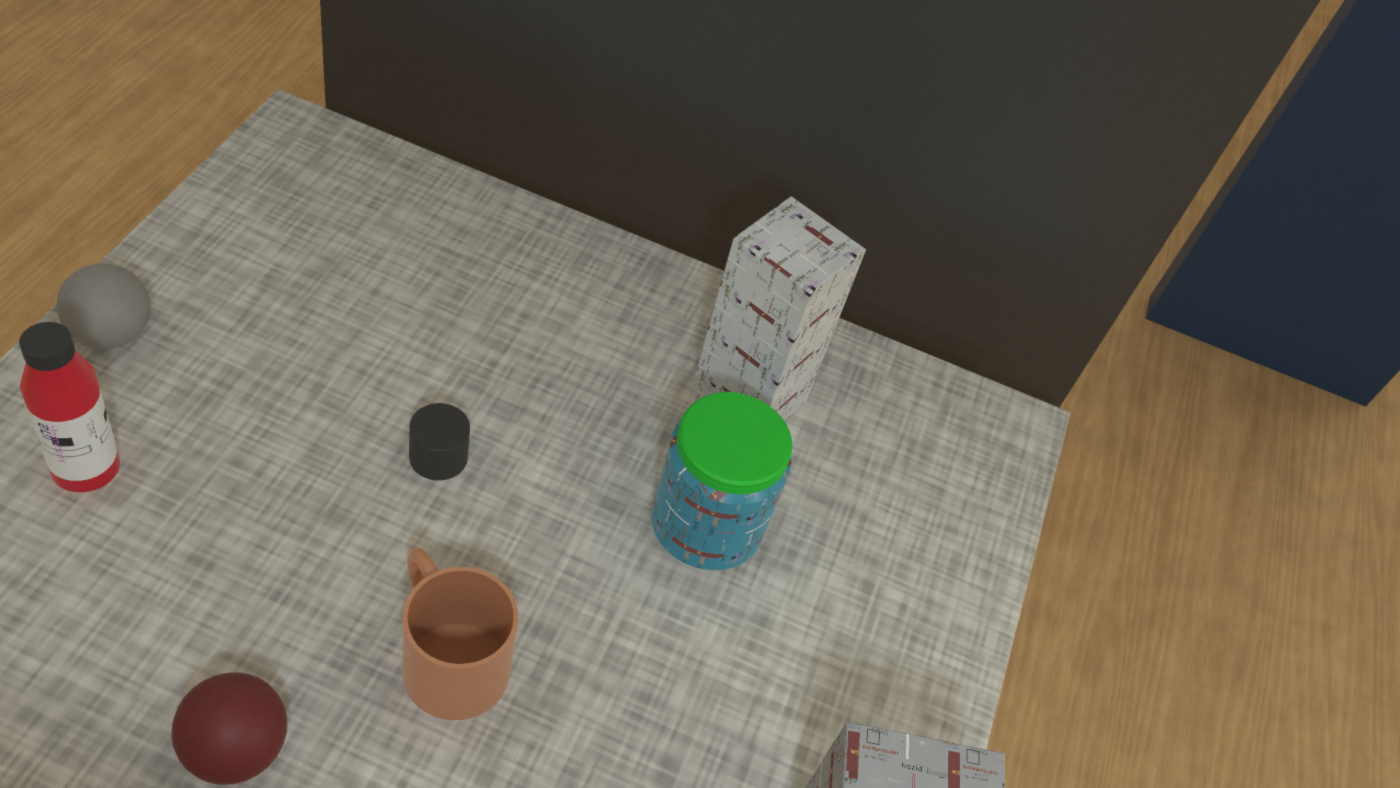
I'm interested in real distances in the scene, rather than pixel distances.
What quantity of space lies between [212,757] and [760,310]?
468 mm

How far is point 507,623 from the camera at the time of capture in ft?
2.834

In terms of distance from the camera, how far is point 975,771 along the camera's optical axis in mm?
730

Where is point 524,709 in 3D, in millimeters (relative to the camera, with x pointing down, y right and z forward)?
(211, -117, 877)

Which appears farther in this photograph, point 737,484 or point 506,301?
point 506,301

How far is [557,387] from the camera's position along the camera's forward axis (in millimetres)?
1051

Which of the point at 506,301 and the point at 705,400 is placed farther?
the point at 506,301

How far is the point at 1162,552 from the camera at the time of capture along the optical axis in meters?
1.890

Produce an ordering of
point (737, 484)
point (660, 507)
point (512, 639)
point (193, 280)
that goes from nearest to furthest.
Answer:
1. point (512, 639)
2. point (737, 484)
3. point (660, 507)
4. point (193, 280)

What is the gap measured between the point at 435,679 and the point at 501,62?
625 mm

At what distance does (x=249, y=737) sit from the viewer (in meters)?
0.774

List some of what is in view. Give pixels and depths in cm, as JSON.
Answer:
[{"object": "bottle", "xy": [67, 410], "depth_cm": 84.9}, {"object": "ball", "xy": [229, 728], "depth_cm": 76.9}]

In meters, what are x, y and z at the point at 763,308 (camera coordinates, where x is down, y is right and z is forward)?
(-0.062, 0.046, 0.953)

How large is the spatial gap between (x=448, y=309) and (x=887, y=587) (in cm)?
42.1

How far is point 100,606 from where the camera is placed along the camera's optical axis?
86.8cm

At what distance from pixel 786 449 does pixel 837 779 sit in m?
0.252

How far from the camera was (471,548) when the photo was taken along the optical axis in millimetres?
946

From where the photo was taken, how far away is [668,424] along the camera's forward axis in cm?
104.8
